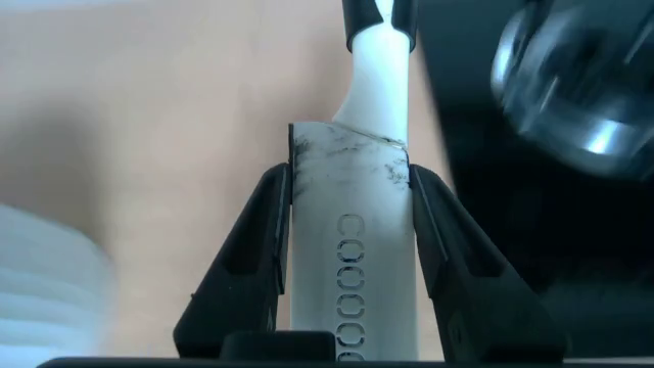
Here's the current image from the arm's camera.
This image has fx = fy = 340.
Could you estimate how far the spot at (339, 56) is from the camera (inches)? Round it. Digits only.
14
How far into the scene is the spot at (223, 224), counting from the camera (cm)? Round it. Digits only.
28
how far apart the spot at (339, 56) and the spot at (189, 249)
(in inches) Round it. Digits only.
10
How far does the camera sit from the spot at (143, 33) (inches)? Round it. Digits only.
17
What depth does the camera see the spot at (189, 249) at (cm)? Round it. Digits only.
28
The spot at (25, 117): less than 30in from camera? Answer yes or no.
Yes
